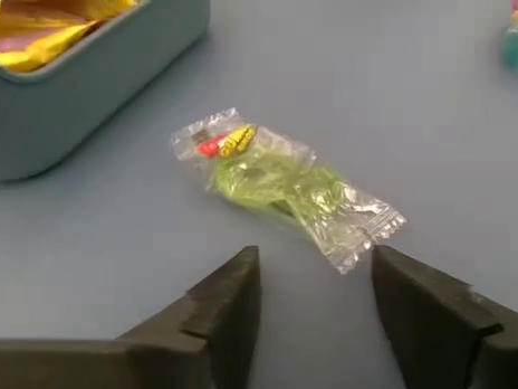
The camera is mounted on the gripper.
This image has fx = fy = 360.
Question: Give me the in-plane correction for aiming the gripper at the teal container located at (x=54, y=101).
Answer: 8.4cm left and 4.7cm up in the end effector's frame.

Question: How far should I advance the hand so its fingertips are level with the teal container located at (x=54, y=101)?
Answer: About 2.5cm, forward only.

